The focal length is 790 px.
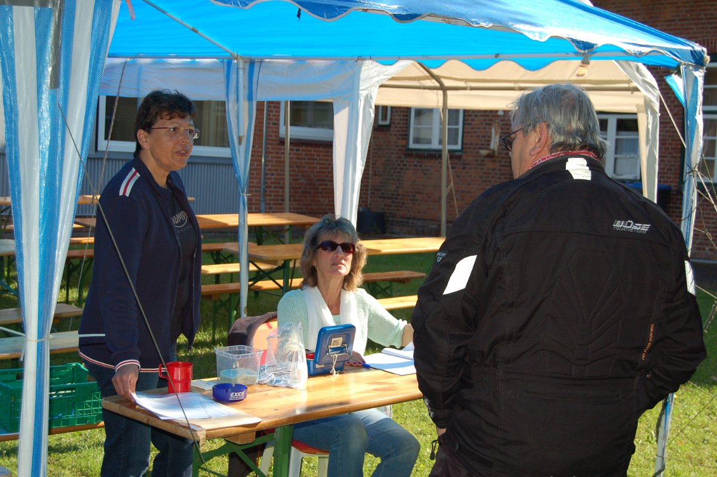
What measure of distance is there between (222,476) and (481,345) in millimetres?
1489

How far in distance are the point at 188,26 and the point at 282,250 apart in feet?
9.65

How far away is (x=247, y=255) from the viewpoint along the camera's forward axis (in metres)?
6.50

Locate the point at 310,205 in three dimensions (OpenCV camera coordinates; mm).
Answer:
(-943, -647, 15695)

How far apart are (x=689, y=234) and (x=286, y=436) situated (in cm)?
290

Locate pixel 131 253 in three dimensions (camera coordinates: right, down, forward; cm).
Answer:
(-81, 5, 282)

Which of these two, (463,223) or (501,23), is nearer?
(463,223)

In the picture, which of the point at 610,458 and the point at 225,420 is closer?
the point at 610,458

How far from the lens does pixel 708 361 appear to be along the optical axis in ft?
22.7

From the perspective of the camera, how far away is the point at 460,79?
9.01 m

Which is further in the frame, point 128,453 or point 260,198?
point 260,198

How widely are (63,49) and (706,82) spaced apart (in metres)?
13.1

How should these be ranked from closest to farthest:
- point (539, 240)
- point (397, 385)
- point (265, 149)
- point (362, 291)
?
point (539, 240)
point (397, 385)
point (362, 291)
point (265, 149)

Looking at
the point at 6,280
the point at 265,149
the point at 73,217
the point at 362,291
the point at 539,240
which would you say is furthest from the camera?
the point at 265,149

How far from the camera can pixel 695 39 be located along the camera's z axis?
13.0 m

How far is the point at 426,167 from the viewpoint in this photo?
16078 millimetres

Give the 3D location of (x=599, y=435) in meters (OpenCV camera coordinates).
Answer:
(0.65, 0.53, 2.13)

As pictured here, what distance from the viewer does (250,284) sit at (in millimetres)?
7445

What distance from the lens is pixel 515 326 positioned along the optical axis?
2072 mm

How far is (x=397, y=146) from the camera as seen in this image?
54.1ft

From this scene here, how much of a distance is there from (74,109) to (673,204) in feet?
40.4

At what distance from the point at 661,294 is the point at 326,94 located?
439cm

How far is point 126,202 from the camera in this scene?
2.85 metres
